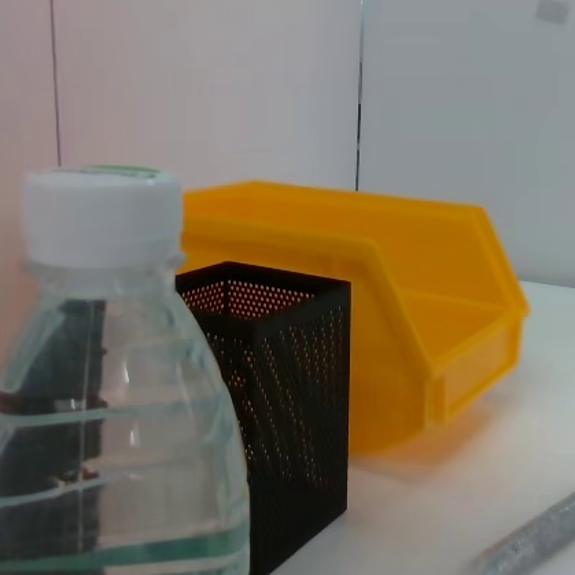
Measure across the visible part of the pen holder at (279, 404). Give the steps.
Physical size ~ 12.1 cm
Edge pixels: (258, 266), (324, 527)
Apparent size = sqrt((324 - 258)**2 + (527 - 266)**2) = 269 px
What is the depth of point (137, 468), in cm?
16.7
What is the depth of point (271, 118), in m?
0.744
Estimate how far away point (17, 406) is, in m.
0.169
